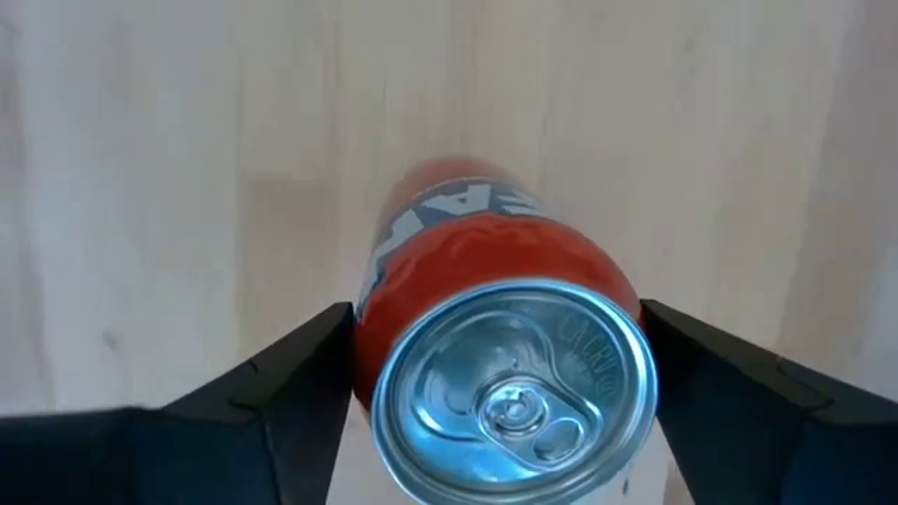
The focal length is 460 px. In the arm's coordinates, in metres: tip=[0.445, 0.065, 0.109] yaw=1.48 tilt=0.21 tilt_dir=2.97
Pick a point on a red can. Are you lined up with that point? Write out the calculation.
Red can: at (491, 337)
Where the gripper would land: (493, 330)
Error right in the picture ~ -0.003 m
Error up in the picture ~ 0.007 m
Picture right, in the arm's axes = (cos(yaw), sin(yaw)) = (cos(1.48), sin(1.48)) = (0.091, 0.996)
Picture up, in the arm's axes = (-sin(yaw), cos(yaw)) = (-0.996, 0.091)
Move = error right * picture right + error up * picture up = -0.003 * (0.091, 0.996) + 0.007 * (-0.996, 0.091) = (-0.007, -0.002) m
New position = tip + move = (0.445, 0.065) + (-0.007, -0.002) = (0.438, 0.063) m
Distance to move = sqrt((-0.007)**2 + (-0.002)**2) = 0.007 m
Lined up (within 0.02 m)? 0.007 < 0.02, so yes
